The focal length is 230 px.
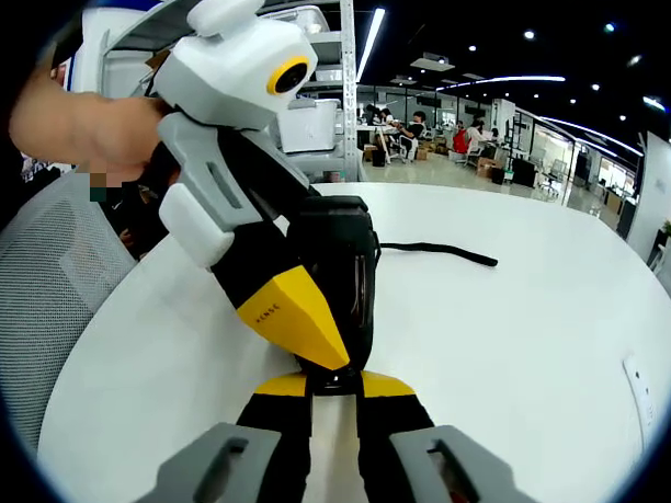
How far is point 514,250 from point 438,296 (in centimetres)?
15.7

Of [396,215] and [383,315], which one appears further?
[396,215]

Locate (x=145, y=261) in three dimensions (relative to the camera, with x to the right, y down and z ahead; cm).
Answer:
(-26.6, 0.9, 24.4)

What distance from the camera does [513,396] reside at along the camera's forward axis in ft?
0.298

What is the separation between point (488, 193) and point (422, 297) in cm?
39.9

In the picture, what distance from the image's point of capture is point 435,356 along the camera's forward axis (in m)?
0.128

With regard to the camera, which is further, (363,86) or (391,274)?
(363,86)

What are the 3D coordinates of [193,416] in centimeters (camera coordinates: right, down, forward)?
(-8.6, 9.7, 9.2)

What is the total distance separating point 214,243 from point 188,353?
123 millimetres

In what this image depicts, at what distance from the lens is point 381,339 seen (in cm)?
14.4

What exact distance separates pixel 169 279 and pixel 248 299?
20.4 centimetres

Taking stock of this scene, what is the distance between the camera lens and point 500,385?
0.329ft

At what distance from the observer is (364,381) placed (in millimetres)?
89

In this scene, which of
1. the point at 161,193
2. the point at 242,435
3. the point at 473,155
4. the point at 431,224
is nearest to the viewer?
the point at 242,435

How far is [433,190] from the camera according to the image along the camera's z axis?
0.411 metres

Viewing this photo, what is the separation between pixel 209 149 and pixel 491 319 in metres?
0.212

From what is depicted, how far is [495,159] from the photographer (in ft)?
11.392

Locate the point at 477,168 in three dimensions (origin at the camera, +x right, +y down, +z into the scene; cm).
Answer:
(266.9, -161.7, 359.6)

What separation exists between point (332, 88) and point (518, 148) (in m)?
4.473

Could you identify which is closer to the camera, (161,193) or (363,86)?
(161,193)

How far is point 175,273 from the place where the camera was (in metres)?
0.217

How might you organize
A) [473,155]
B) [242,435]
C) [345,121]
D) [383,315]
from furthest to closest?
1. [473,155]
2. [345,121]
3. [383,315]
4. [242,435]

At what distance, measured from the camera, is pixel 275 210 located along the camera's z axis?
0.167 meters
